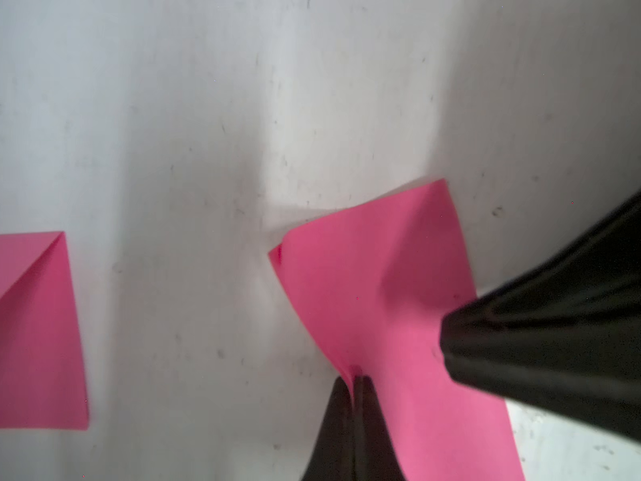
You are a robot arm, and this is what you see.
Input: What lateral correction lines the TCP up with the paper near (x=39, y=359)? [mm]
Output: left: 128
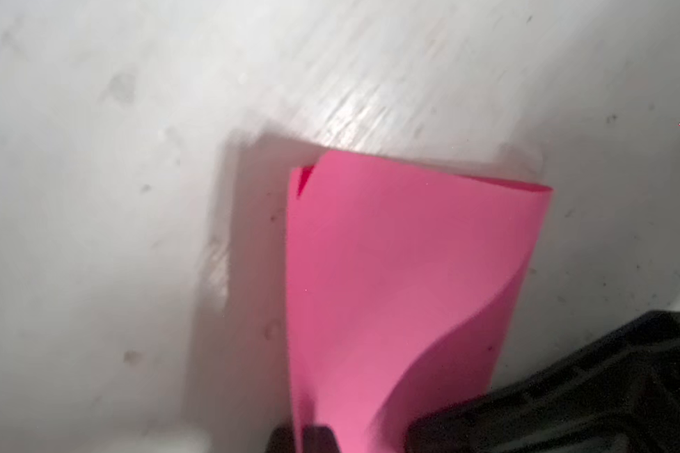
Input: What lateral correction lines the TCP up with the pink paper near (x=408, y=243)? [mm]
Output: right: 21
